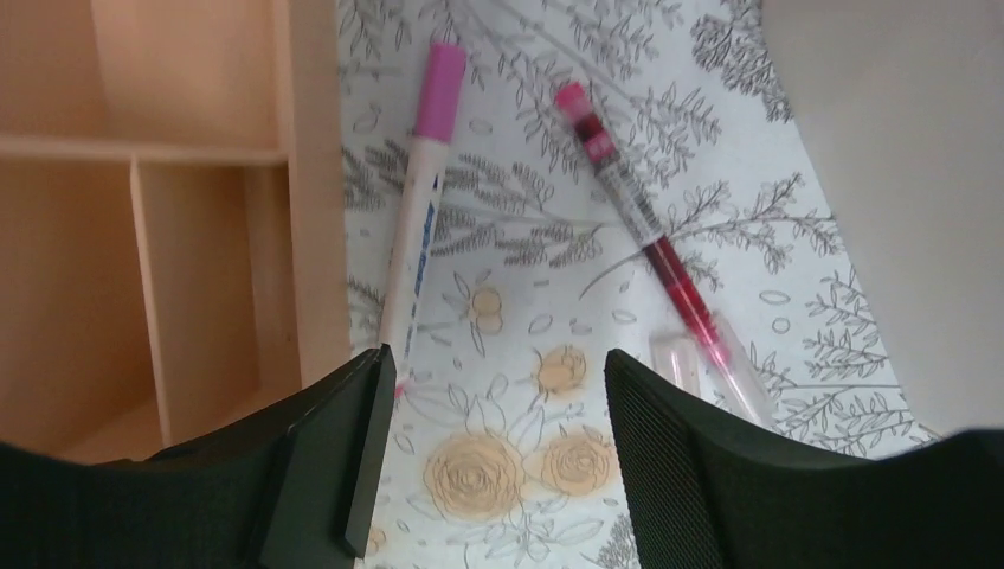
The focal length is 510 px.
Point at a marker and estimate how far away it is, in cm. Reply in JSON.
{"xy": [448, 58], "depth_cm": 16.3}
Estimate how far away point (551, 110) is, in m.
0.17
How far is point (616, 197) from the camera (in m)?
0.17
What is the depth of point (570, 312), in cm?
18.8
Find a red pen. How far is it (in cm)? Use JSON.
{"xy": [744, 390], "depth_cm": 18.6}
